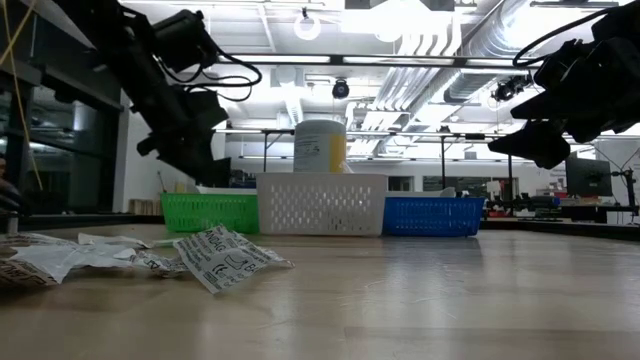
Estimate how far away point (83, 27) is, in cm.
40.1
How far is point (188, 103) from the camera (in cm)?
46.3
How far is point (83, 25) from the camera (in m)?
0.401
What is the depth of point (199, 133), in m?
0.403
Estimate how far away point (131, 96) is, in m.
0.433
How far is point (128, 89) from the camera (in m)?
0.427
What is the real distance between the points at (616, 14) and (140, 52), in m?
0.576
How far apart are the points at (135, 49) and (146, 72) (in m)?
0.029
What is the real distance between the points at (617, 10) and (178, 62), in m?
0.539
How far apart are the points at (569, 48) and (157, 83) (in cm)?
50.6
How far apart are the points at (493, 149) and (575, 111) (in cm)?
10.0
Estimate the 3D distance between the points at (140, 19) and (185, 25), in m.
0.053
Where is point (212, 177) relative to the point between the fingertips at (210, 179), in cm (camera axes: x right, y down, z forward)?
0.9, -0.3, -1.8
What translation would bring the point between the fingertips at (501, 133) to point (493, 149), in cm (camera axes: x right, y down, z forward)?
0.7, 1.6, 3.0
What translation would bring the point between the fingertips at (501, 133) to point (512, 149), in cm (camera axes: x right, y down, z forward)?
2.9, 1.6, 2.8
